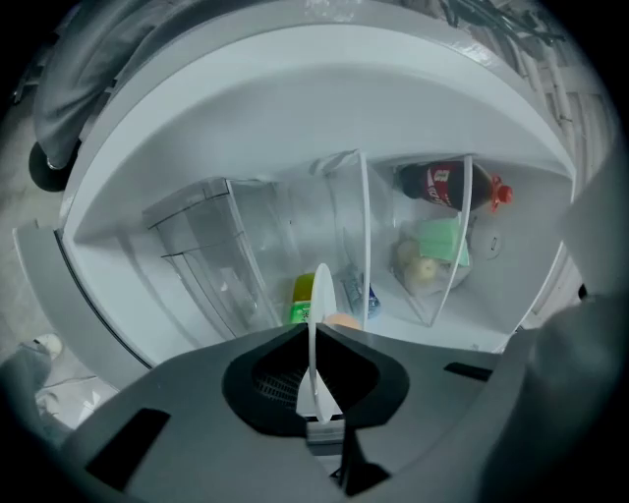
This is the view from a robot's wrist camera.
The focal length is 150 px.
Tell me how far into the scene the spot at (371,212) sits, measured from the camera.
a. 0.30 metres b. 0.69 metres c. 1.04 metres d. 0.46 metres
d.
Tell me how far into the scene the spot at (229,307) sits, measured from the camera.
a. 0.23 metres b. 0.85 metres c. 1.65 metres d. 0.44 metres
a.
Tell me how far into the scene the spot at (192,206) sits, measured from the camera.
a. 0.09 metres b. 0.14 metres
b.
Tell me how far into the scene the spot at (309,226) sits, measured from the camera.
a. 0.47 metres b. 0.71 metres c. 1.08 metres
a.
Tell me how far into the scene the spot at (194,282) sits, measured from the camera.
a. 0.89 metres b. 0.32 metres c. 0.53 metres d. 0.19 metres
d.
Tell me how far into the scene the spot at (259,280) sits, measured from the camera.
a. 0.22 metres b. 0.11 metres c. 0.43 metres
a.
